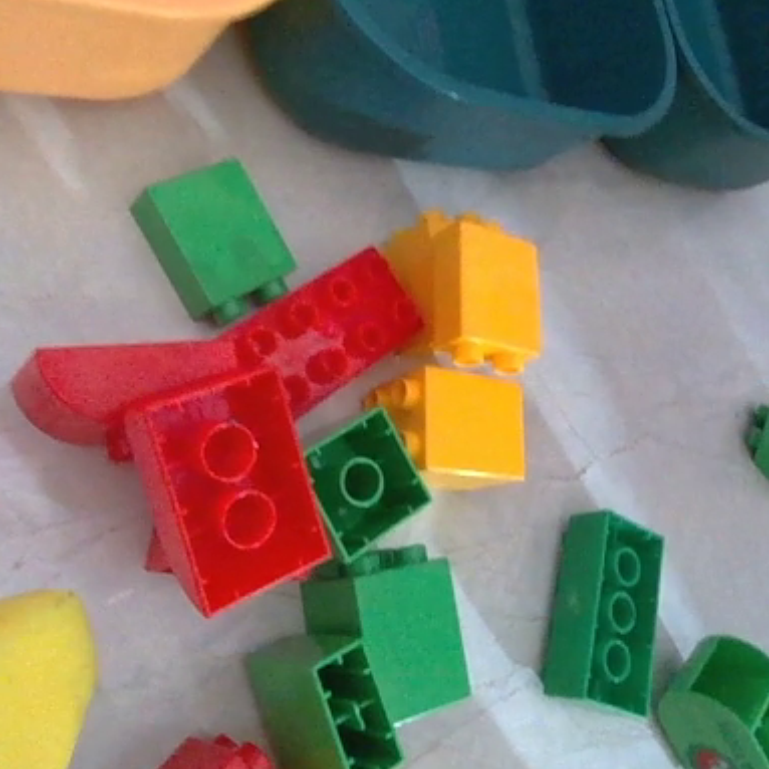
Loading items starting from the right side of the image, is the green brick at (207,225) loaded before or after the yellow brick at (456,420)?
Options: after | before
=> after
Suppose a detector swapped the horizontal pixel positions of the yellow brick at (456,420) and the green brick at (207,225), with x growing rightward. Would the x-value it gives the yellow brick at (456,420) be too large or too small?
Options: too large | too small
=> too small
